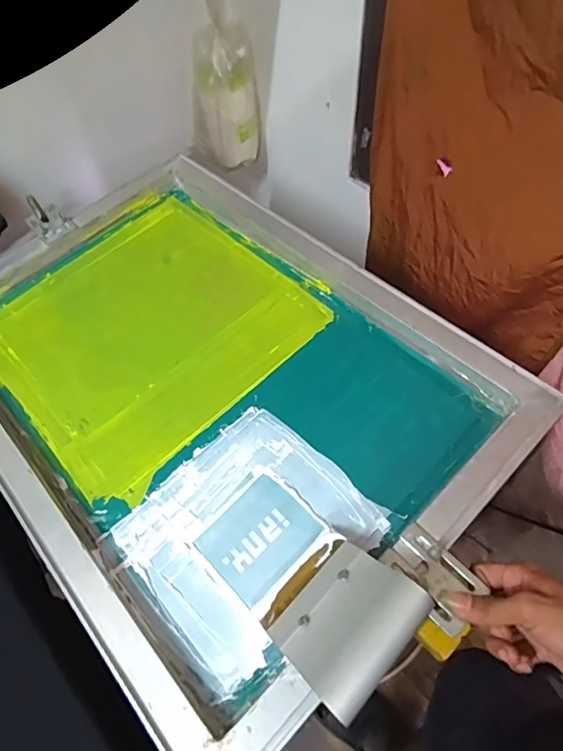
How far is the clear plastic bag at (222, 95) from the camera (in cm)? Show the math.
Endpoints: (224, 27), (228, 169)
Physical size ~ 26.4 cm
Size in pixels = sqrt((228 - 224)**2 + (169 - 27)**2) = 142 px
Focal length ~ 480 px
Distance from the camera = focal length * physical size / size in pixels = 480 * 26.4 / 142 = 89.2 cm
